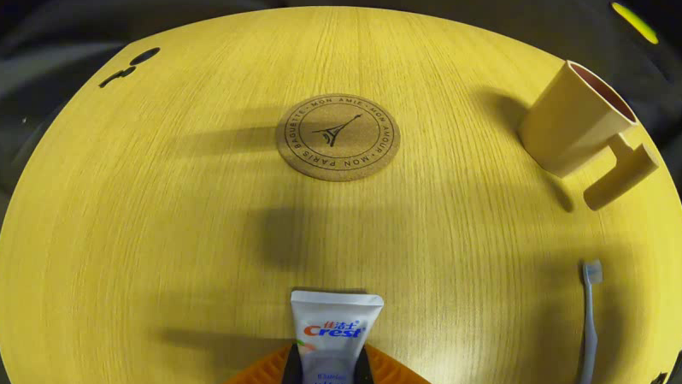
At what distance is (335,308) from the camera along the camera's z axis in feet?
0.41

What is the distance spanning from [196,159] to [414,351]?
0.707 ft

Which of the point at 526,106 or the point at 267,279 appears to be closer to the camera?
the point at 267,279

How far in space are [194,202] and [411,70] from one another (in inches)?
9.89

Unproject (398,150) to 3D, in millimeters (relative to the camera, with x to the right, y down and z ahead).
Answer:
(43, -37, 202)

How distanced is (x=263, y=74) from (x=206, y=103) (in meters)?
0.07

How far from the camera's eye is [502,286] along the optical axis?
5.88 inches

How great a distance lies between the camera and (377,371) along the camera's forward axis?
0.10m

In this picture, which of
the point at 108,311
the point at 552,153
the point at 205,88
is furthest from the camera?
the point at 205,88

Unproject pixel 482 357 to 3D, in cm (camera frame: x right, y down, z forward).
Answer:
(9.3, 11.3, 12.6)

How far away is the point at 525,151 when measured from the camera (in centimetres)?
21.6

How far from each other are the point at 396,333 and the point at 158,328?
0.500 ft

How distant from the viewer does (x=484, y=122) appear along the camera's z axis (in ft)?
0.76

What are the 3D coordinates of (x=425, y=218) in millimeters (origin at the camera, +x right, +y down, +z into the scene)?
(55, 18, 174)

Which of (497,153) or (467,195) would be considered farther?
(497,153)

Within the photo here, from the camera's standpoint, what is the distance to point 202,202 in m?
0.17

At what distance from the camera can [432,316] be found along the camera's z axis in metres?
0.14

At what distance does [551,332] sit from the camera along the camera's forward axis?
0.13 meters

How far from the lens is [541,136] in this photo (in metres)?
0.19

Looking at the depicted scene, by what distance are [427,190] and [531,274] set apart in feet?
0.34

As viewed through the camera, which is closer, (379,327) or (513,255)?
(379,327)

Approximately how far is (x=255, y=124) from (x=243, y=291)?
0.15m

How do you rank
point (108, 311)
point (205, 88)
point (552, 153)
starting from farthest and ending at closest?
point (205, 88) > point (552, 153) > point (108, 311)
